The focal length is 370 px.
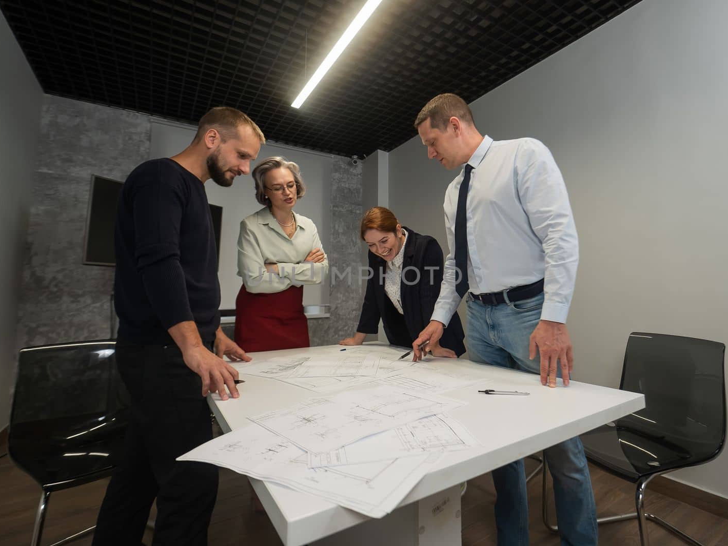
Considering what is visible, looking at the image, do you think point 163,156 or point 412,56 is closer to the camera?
point 412,56

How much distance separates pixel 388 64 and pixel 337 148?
1.81 metres

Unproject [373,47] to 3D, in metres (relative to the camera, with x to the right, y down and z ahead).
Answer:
(0.07, -1.74, 2.84)

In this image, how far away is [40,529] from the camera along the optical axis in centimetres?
125

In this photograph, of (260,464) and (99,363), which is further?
(99,363)

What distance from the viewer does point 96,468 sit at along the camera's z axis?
1354 millimetres

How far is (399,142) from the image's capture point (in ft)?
14.9

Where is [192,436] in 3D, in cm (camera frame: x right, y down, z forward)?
(-46, 44, 99)

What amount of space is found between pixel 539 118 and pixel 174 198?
2.86 metres

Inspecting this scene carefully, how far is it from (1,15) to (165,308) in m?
3.01

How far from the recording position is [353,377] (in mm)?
1167

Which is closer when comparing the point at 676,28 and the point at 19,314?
the point at 676,28

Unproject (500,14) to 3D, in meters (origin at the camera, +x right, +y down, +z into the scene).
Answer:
(0.92, -1.75, 2.49)

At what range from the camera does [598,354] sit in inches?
98.0

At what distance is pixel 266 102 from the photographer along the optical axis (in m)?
3.59

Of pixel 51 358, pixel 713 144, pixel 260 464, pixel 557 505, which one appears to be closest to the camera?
pixel 260 464

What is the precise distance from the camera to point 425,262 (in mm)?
1992

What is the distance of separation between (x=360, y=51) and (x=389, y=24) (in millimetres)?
360

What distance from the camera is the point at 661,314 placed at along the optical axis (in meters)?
2.17

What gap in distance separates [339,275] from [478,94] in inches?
102

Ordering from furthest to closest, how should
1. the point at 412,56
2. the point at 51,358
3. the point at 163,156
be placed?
the point at 163,156 > the point at 412,56 > the point at 51,358

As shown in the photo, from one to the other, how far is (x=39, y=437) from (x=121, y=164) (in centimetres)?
291

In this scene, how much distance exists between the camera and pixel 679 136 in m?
2.14
